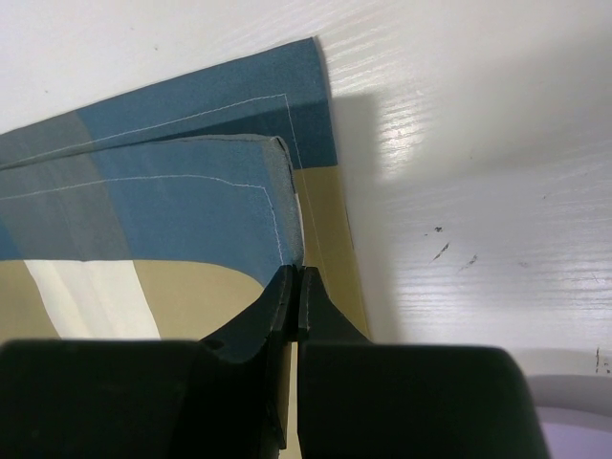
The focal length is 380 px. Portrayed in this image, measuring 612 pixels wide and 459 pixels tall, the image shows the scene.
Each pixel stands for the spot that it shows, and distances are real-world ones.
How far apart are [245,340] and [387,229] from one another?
4.92 inches

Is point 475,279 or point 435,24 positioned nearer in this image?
point 435,24

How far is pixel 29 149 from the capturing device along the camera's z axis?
0.27 meters

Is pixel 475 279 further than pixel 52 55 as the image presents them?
No

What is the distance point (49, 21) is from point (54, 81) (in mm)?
35

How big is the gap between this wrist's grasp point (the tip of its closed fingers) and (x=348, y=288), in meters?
0.07

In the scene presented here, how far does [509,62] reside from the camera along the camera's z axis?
145 mm

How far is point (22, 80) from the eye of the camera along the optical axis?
0.25 meters

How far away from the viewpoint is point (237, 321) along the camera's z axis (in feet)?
0.30

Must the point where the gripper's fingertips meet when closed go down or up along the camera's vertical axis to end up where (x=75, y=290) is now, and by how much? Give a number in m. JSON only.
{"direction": "down", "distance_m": 0.034}

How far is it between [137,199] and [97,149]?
42 mm

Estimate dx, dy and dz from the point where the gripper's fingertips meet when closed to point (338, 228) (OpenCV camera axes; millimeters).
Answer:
(19, -18, 49)

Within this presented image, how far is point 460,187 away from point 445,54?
0.06 meters

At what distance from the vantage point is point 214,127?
203 millimetres

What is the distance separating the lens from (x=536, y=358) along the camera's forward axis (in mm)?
183

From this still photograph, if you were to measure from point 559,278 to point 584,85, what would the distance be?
0.08 metres

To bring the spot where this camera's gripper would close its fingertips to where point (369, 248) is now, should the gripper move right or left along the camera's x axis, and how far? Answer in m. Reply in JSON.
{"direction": "right", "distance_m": 0.035}

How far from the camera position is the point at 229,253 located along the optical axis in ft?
0.75

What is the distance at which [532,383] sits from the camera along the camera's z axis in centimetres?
18.9

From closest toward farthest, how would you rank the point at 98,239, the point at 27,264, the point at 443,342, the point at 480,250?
the point at 480,250 < the point at 443,342 < the point at 98,239 < the point at 27,264

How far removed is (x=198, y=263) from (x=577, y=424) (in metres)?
0.22

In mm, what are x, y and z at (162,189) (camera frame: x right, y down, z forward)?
(-94, -23, 230)

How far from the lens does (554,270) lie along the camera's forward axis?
0.543 ft

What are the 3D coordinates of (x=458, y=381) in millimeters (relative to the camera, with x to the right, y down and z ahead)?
(12, 13, 31)

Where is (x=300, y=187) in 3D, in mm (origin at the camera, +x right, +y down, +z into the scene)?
(-7, -20, 197)

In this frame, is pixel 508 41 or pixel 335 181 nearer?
pixel 508 41

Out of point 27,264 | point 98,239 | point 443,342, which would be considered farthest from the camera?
point 27,264
